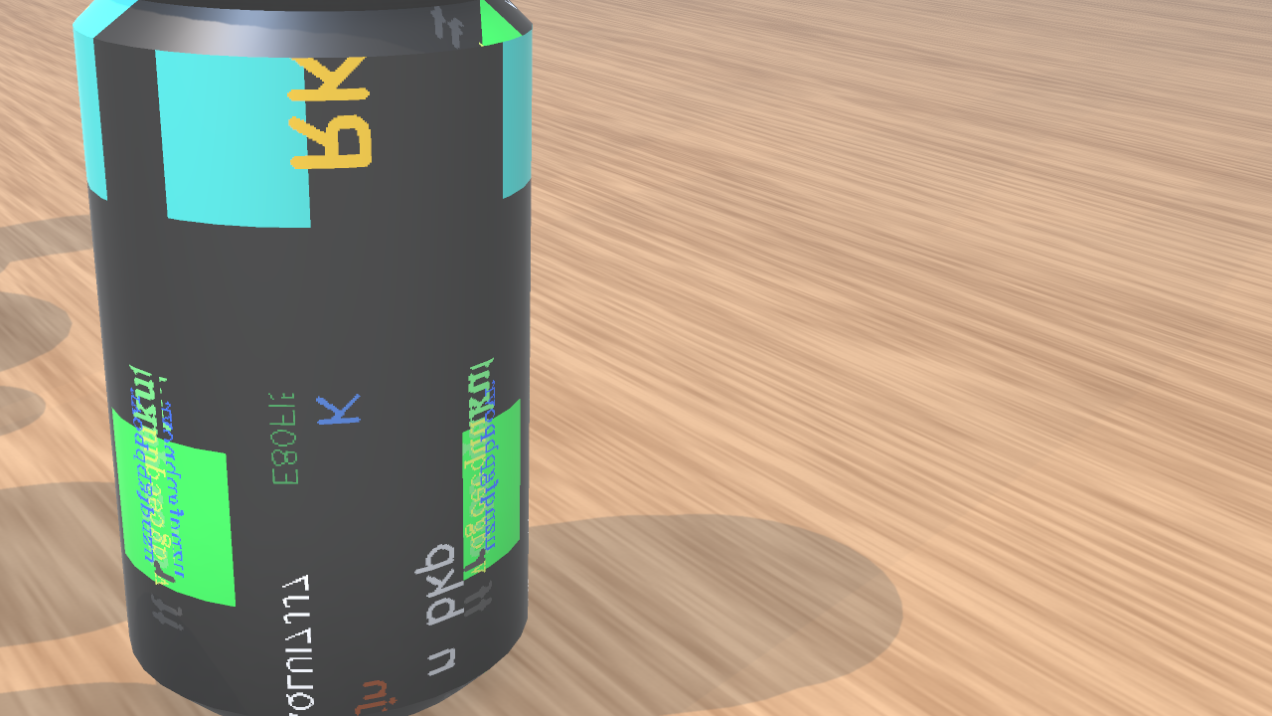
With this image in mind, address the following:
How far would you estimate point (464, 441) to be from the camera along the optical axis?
21.9cm

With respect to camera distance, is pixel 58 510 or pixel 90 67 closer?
pixel 90 67

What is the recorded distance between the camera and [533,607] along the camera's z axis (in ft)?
0.876

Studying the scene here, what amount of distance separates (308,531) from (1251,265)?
36.1cm

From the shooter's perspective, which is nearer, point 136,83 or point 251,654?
point 136,83

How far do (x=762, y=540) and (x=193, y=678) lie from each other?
0.112 m

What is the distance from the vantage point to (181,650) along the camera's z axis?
22.4cm

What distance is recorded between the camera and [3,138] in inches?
23.32

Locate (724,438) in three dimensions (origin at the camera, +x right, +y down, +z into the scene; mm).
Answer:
(19, 17, 339)

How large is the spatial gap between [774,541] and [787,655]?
0.135ft

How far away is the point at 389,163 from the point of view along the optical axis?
0.198 m

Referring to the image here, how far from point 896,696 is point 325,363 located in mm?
105

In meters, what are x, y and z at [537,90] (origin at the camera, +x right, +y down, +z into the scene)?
(-0.046, -0.123, 0.719)

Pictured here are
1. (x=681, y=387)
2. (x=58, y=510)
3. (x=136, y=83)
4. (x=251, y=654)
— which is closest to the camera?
(x=136, y=83)

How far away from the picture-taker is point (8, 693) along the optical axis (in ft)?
0.778

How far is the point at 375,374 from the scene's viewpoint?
0.207 meters

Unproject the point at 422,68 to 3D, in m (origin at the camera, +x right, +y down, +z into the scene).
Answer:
(-0.027, -0.037, 0.197)

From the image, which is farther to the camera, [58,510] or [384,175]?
[58,510]

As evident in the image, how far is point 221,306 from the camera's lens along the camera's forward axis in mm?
202

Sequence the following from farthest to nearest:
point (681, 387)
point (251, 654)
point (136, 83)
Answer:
point (681, 387) → point (251, 654) → point (136, 83)

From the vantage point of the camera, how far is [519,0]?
1.019 metres

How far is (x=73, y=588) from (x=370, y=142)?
117 millimetres

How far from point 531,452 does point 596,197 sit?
0.220 meters
